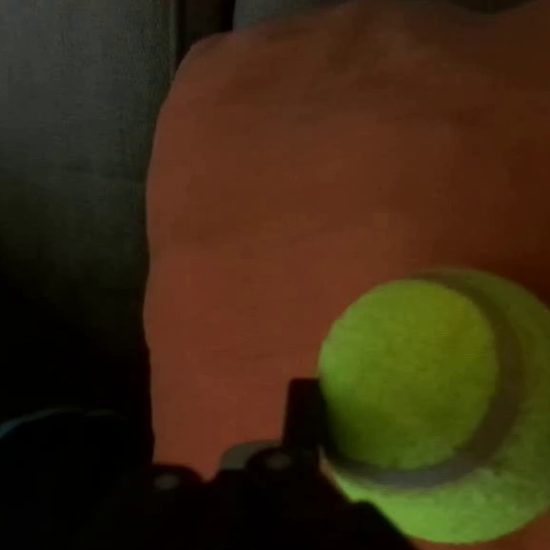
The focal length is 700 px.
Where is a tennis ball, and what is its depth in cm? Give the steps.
Pixel: (453, 372)
Opposite edges: (443, 270), (469, 542)
Span in the image = √((469 − 443)² + (542 − 270)²) = 273 px
Physical span ≈ 6.0 cm
Depth = focal length × physical span / span in the image = 700 × 6.0 / 273 = 15.4 cm
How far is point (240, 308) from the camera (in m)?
0.249
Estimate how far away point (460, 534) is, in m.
0.150
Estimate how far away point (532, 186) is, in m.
0.183
